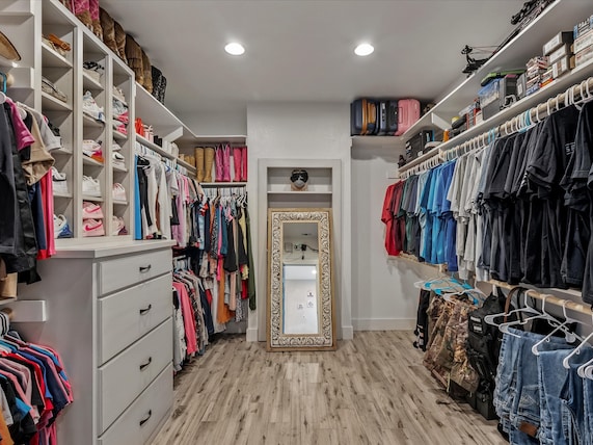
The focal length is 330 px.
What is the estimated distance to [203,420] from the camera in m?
2.12

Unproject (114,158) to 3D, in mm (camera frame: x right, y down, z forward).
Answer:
(-1242, -438, 2306)

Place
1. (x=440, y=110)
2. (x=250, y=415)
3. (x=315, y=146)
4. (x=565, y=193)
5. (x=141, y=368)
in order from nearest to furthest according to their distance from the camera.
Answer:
(x=565, y=193)
(x=141, y=368)
(x=250, y=415)
(x=440, y=110)
(x=315, y=146)

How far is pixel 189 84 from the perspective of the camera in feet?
10.7

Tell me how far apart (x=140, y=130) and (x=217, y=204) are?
108 centimetres

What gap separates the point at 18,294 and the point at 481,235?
7.93 feet

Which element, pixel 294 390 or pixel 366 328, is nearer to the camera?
pixel 294 390

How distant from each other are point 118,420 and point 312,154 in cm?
291

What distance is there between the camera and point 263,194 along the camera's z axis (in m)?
3.62

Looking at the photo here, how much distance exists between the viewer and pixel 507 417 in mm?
1762

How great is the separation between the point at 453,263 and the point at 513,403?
3.16 feet

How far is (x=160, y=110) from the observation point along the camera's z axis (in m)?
3.02

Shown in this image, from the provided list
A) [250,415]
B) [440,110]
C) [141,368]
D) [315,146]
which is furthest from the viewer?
[315,146]

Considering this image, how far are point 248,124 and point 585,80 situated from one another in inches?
115

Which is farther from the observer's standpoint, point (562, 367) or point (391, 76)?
point (391, 76)

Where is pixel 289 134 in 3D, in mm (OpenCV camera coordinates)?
(-77, -986, 3710)

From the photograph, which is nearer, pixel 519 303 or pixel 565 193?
pixel 565 193

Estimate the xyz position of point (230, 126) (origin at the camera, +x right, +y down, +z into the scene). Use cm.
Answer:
(-80, -117, 404)

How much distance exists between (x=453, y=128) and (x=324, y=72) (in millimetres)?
1220

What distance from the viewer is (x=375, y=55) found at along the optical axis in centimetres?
268

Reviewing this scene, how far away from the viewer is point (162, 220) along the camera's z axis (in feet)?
8.88

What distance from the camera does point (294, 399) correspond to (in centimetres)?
235

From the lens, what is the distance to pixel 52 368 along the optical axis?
1361 mm
